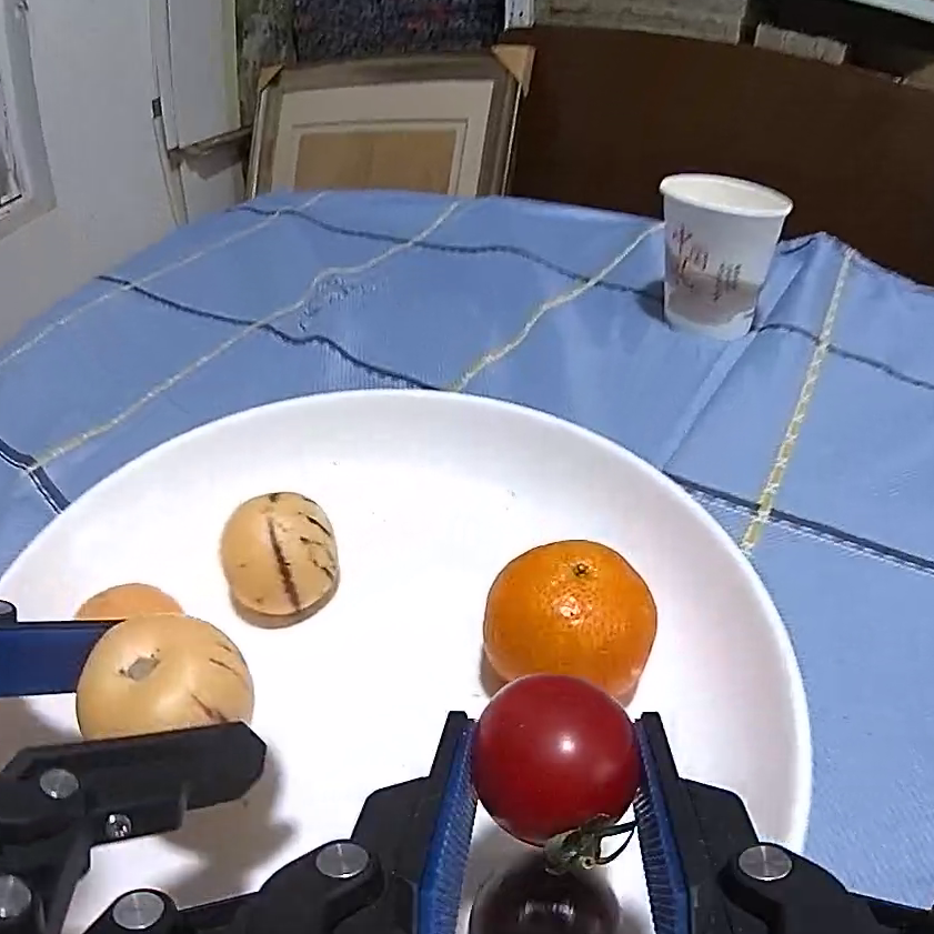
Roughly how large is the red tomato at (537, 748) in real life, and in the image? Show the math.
True size ≈ 2.9 cm
Opposite edges: (484, 708), (625, 815)
Size in the image = √((625 - 484)² + (815 - 708)²) = 177 px
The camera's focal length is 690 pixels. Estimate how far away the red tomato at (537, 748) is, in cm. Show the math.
Depth = focal length · true size / size in the image = 690 · 2.9 / 177 = 11.3 cm
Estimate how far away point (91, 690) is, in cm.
12.1
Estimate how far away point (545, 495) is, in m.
0.239
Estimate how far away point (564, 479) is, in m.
0.238
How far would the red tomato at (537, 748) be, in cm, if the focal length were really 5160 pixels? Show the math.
Depth = focal length · true size / size in the image = 5160 · 2.9 / 177 = 84.5 cm
